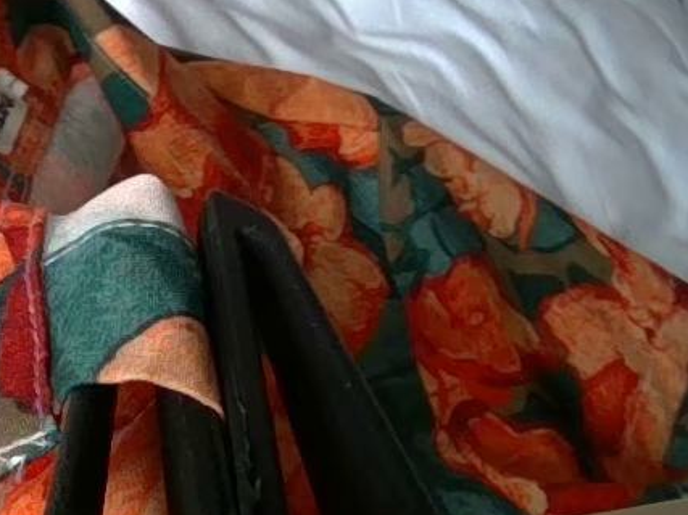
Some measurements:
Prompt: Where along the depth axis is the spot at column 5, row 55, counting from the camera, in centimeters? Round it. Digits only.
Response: 32

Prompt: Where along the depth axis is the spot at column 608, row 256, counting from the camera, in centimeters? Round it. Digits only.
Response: 50

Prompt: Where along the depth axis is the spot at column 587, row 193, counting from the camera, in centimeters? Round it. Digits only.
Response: 53

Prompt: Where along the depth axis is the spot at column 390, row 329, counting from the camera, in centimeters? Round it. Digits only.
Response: 43

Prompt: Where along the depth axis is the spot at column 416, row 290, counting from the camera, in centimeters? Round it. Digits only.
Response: 44

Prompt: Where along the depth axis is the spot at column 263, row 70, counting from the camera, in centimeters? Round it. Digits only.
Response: 45

